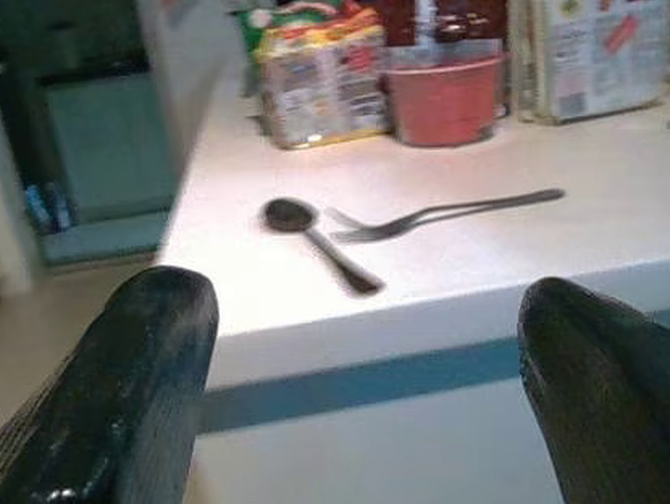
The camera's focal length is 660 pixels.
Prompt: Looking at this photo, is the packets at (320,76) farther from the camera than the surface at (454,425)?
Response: Yep.

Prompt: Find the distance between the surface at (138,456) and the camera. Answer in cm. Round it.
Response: 6 centimeters.

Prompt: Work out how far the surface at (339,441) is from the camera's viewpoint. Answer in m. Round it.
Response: 0.42 meters.

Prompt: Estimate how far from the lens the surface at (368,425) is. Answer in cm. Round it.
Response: 42 centimeters.

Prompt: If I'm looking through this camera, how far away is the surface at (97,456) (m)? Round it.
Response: 0.06 meters.

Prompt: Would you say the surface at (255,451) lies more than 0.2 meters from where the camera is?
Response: Yep.

